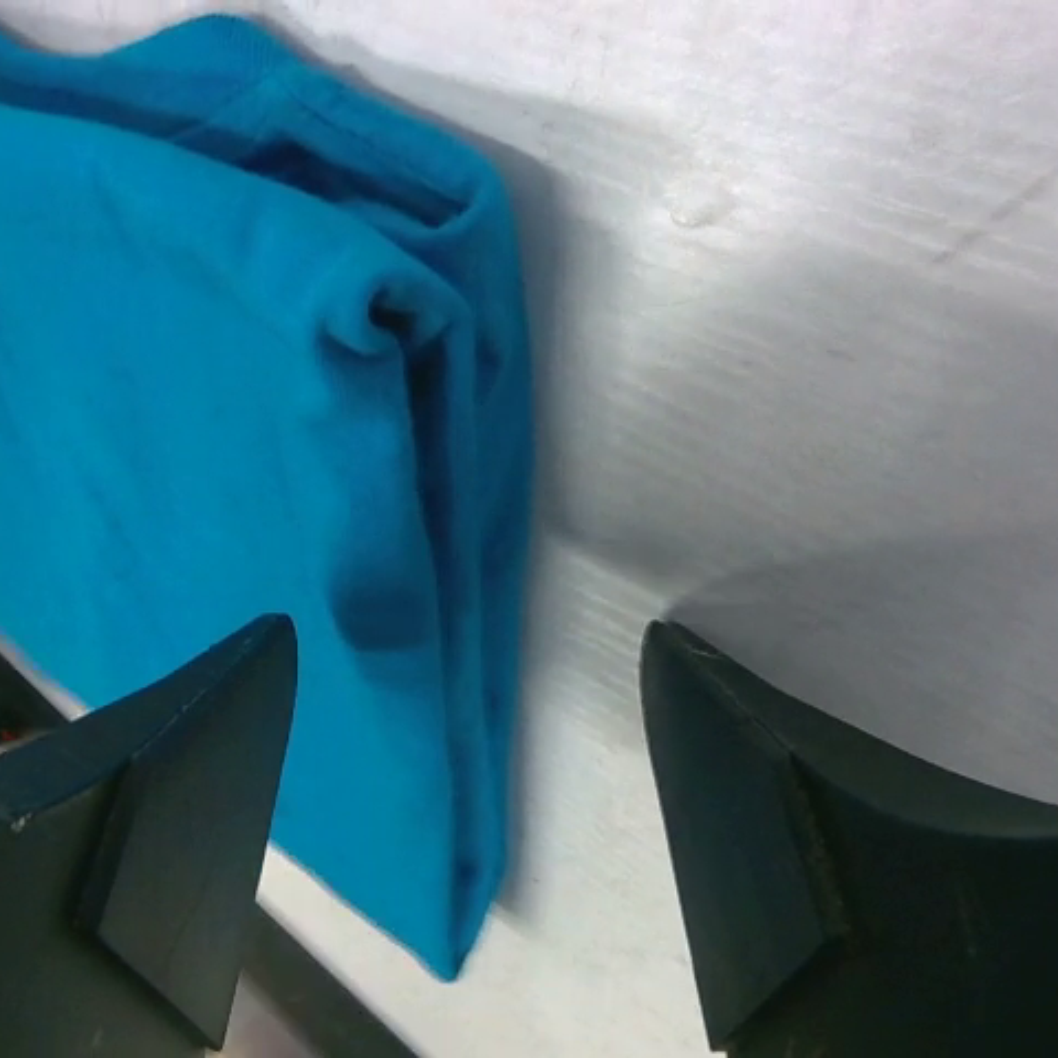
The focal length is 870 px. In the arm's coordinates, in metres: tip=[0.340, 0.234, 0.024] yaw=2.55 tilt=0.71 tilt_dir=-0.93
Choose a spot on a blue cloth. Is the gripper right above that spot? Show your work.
Blue cloth: at (179, 296)
Where the gripper would land: (488, 619)
Offset right in the image ≈ -0.065 m
Offset up in the image ≈ 0.044 m
Image right, in the arm's axes = (cos(yaw), sin(yaw)) = (cos(2.55), sin(2.55)) = (-0.830, 0.558)
Image up, in the arm's axes = (-sin(yaw), cos(yaw)) = (-0.558, -0.830)
Move = offset right × image right + offset up × image up = -0.065 × (-0.830, 0.558) + 0.044 × (-0.558, -0.830) = (0.029, -0.073) m
Target = tip + move = (0.340, 0.234) + (0.029, -0.073) = (0.369, 0.161) m
Distance to move = √(0.029² + (-0.073)²) = 0.079 m
Lined up (within 0.02 m)? 0.079 ≥ 0.02, so no
